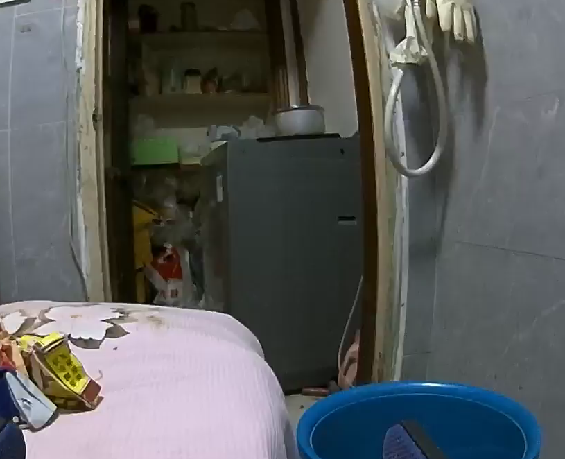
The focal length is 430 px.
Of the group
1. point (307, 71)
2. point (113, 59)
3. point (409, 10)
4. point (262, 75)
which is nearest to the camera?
point (409, 10)

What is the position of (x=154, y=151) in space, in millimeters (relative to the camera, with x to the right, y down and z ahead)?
(-604, -389, 1982)

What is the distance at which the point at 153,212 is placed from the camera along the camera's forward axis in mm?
1821

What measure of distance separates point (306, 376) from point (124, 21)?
1.672 m

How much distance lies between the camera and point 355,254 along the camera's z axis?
1.412 meters

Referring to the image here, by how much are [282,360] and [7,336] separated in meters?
1.156

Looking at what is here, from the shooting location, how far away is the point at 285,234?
133.8 cm

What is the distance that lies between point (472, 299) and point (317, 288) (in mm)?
574

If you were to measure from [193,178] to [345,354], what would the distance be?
38.26 inches

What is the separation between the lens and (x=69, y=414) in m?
0.236

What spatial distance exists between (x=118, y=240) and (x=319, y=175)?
2.739ft

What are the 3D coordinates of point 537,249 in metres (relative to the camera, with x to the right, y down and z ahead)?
(0.491, 0.016, 0.712)

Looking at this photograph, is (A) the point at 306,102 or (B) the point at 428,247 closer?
(B) the point at 428,247

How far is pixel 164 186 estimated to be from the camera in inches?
75.56

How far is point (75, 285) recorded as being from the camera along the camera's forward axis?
84.2 cm

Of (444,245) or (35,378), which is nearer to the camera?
(35,378)

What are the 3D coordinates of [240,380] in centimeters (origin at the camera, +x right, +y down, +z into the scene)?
(-3.0, 11.6, 31.5)

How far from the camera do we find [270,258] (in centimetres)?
132.4

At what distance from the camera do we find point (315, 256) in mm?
1370

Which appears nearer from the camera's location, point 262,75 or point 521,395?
point 521,395

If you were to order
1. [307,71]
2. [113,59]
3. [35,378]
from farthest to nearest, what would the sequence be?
[307,71], [113,59], [35,378]

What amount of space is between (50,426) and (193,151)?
81.24 inches

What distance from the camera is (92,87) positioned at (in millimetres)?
847
